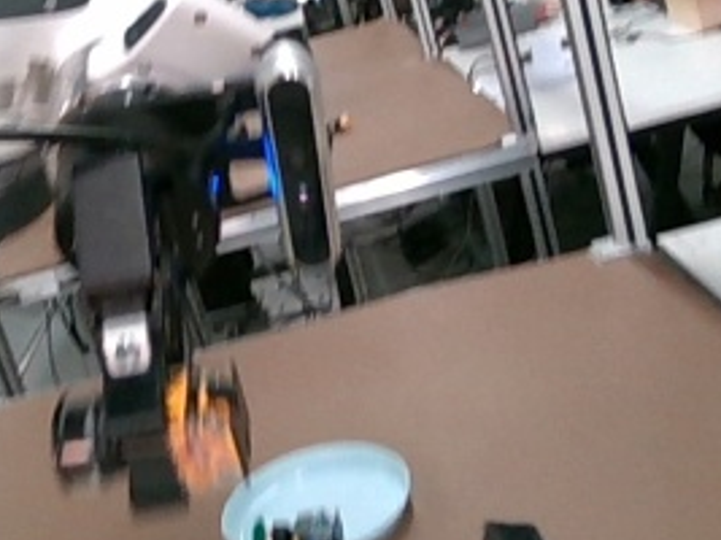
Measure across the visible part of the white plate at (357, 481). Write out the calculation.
Actual size ≈ 18.2 cm
Edges: (221, 533), (410, 486)
Apparent size = √((410 - 221)² + (533 - 486)²) = 195 px
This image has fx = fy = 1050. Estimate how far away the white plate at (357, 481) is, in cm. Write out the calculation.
Distance = focal length · actual size / apparent size = 1050 · 18.2 / 195 = 98.0 cm
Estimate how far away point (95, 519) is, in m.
1.09
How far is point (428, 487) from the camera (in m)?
0.98
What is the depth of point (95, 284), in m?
0.48
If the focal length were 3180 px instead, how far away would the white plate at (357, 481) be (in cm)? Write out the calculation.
Distance = focal length · actual size / apparent size = 3180 · 18.2 / 195 = 296.8 cm
